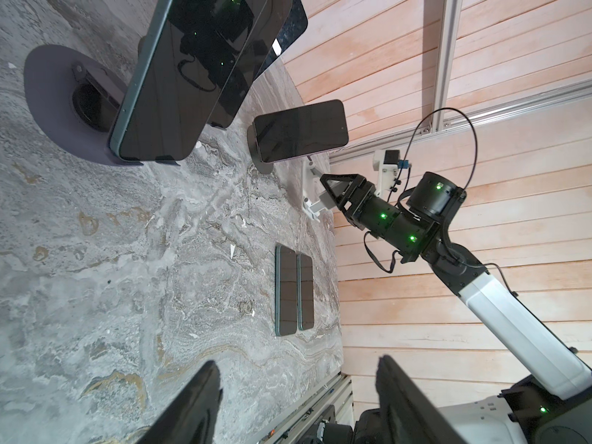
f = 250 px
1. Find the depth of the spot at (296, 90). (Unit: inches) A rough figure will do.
28 in
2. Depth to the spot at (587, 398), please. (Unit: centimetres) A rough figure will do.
31 cm
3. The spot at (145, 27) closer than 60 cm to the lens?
Yep
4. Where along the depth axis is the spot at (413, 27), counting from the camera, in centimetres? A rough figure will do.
58 cm
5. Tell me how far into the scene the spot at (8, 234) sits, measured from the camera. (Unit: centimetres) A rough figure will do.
15 cm
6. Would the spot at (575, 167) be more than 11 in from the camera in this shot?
Yep
